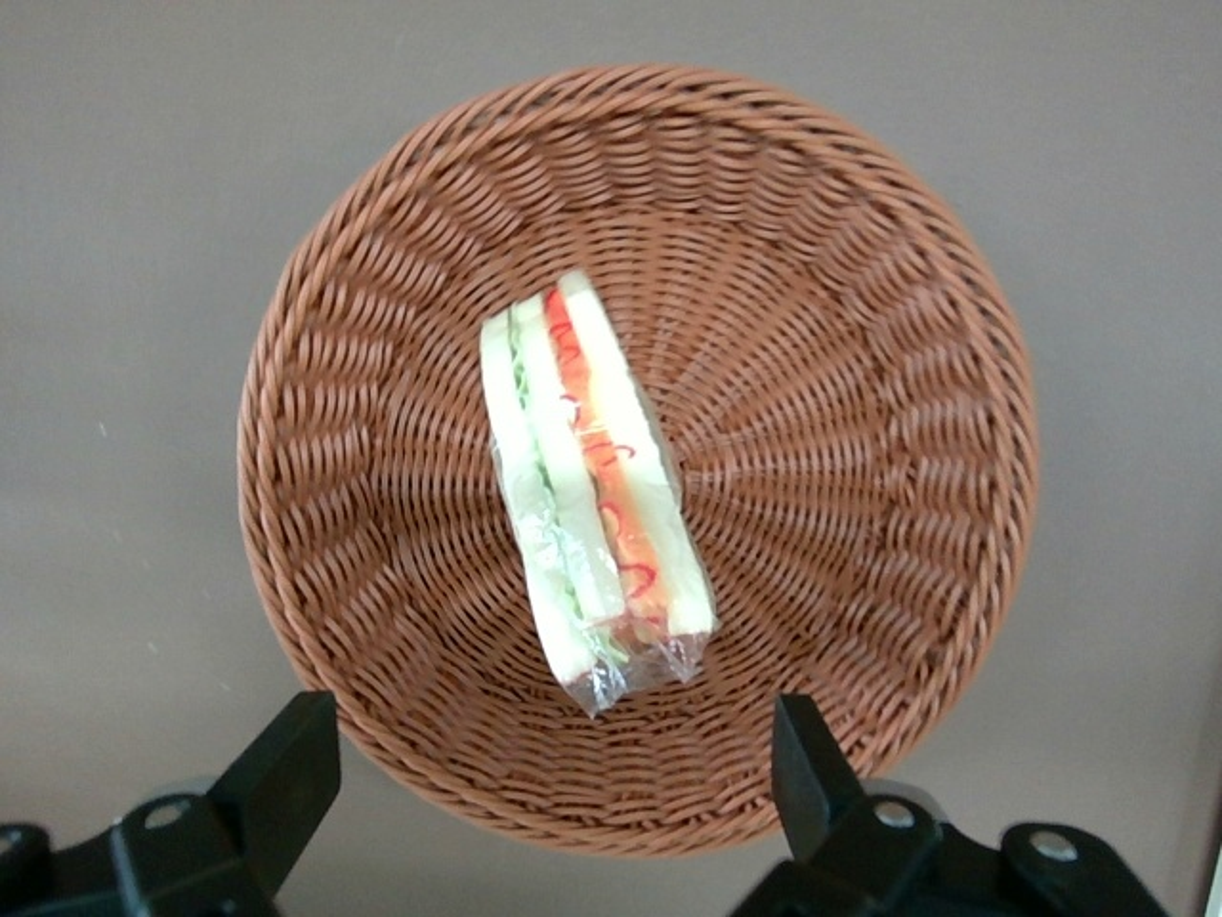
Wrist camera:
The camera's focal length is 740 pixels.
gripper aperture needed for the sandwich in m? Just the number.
0.052
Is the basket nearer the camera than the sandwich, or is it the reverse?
sandwich
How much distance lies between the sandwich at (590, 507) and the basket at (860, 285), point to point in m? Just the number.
0.150
